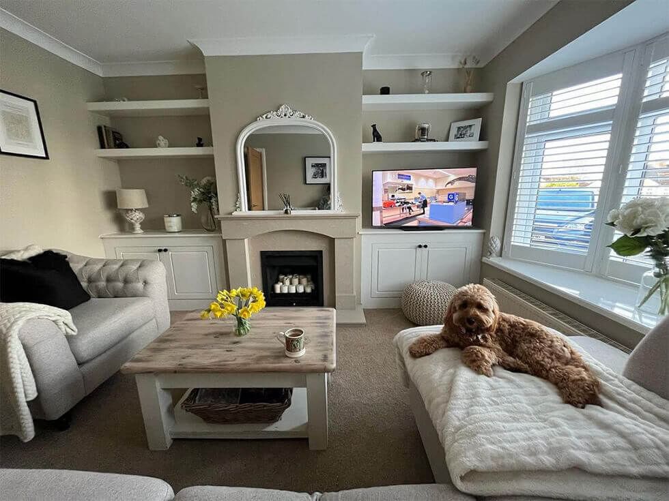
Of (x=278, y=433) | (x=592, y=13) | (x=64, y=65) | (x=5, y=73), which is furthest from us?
(x=64, y=65)

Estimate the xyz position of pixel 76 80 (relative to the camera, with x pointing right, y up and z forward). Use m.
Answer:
(-2.48, 1.63, 2.49)

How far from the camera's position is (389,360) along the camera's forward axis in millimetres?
1981

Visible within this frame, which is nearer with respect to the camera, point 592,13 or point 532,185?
point 592,13

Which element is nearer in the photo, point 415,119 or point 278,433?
point 278,433

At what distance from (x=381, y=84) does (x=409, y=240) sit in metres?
1.69

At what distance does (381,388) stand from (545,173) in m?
2.15

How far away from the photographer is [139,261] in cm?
211

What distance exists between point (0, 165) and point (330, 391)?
288 centimetres

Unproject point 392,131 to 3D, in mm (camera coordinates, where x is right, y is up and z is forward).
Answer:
(649, 1329, 2887)

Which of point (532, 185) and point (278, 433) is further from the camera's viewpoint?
point (532, 185)

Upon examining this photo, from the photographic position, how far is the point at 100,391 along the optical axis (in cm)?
167

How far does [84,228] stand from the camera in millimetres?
2568

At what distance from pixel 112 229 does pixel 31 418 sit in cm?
218

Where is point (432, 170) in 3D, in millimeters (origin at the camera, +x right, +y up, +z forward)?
(998, 820, 2643)

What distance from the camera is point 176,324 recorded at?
1.56 metres

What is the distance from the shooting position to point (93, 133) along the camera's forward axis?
8.72ft

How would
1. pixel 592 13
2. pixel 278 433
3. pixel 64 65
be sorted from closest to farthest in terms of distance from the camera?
pixel 278 433, pixel 592 13, pixel 64 65

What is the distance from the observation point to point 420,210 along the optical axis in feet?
8.99

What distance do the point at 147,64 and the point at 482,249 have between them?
3983 millimetres

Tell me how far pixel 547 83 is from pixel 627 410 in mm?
2426

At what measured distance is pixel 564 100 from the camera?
200cm

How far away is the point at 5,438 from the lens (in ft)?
4.40
